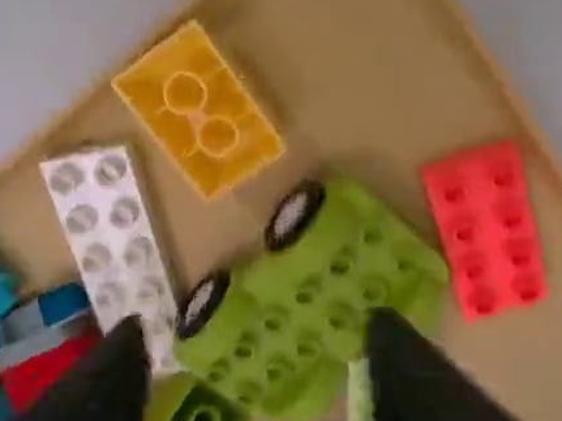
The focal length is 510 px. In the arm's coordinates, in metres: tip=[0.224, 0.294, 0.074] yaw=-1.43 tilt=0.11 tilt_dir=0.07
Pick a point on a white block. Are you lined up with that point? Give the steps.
White block: pixel (111, 243)
Spot straight below the gripper: (257, 181)
Error right in the image ≈ -0.055 m
Error up in the image ≈ -0.032 m
Image right, in the arm's axes = (cos(yaw), sin(yaw)) = (cos(-1.43), sin(-1.43)) = (0.140, -0.990)
Image up, in the arm's axes = (-sin(yaw), cos(yaw)) = (0.990, 0.140)
Move = error right × image right + error up × image up = -0.055 × (0.140, -0.990) + (-0.032) × (0.990, 0.140) = (-0.039, 0.050) m
Goal = tip + move = (0.224, 0.294) + (-0.039, 0.050) = (0.185, 0.344) m
Length of the move = √((-0.039)² + 0.050²) = 0.063 m
Lined up (within 0.02 m)? 0.063 ≥ 0.02, so no
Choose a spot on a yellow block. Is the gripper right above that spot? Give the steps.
Yellow block: pixel (200, 111)
Spot straight below the gripper: (257, 181)
Error right in the image ≈ -0.018 m
Error up in the image ≈ 0.023 m
Image right, in the arm's axes = (cos(yaw), sin(yaw)) = (cos(-1.43), sin(-1.43)) = (0.140, -0.990)
Image up, in the arm's axes = (-sin(yaw), cos(yaw)) = (0.990, 0.140)
Move = error right × image right + error up × image up = -0.018 × (0.140, -0.990) + 0.023 × (0.990, 0.140) = (0.020, 0.021) m
Goal = tip + move = (0.224, 0.294) + (0.020, 0.021) = (0.244, 0.315) m
Length of the move = √(0.020² + 0.021²) = 0.029 m
Lined up (within 0.02 m)? 0.029 ≥ 0.02, so no
